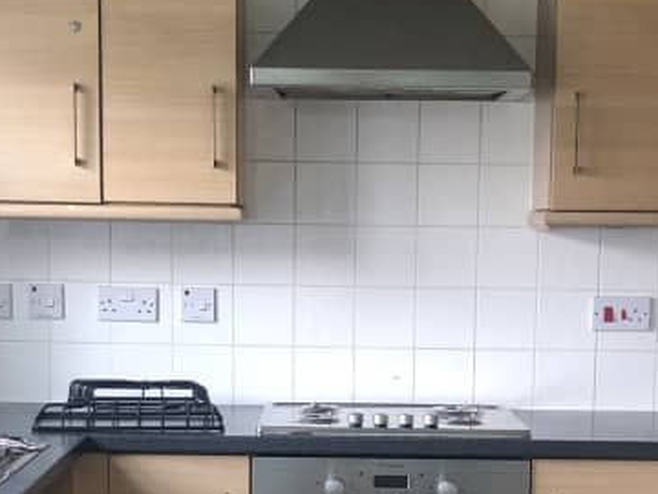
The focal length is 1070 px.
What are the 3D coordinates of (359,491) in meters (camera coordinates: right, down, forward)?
(0.07, 0.53, 2.29)

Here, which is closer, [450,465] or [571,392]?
[450,465]

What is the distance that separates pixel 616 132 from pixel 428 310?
67cm

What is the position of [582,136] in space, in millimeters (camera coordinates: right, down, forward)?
(582, -253, 2466)

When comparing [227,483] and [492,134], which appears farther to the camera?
[492,134]

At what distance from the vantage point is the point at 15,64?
2480 mm

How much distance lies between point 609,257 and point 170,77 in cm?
119

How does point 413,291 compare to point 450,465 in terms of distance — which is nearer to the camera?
point 450,465

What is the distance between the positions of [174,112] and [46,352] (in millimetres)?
764

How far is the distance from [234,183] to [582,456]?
3.26 ft

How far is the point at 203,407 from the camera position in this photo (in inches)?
97.6

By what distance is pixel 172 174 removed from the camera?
8.16 ft

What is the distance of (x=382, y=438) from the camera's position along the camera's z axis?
230cm

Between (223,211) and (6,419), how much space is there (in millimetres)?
720

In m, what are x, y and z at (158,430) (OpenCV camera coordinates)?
(-0.37, 0.40, 2.36)

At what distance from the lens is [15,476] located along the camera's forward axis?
6.41 ft

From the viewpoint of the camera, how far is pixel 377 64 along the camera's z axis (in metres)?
2.34

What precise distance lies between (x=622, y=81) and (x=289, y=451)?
1.12 m

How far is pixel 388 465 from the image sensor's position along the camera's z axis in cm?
229

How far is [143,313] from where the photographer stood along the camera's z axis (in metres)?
2.79

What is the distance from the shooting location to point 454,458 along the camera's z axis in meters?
2.30
